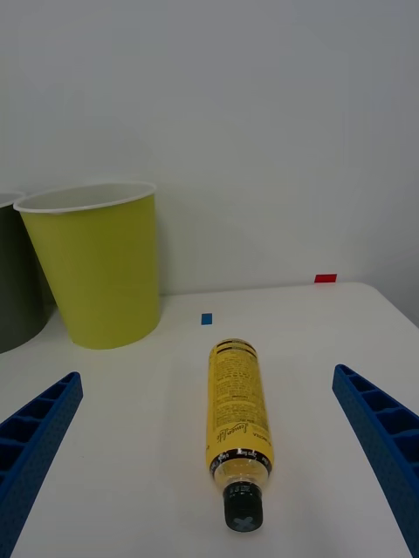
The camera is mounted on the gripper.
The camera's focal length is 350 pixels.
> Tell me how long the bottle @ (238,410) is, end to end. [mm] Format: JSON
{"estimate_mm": 204}
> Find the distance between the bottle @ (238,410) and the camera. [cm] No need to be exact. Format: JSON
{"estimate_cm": 33}
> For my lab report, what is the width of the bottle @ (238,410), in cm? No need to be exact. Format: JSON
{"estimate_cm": 6}
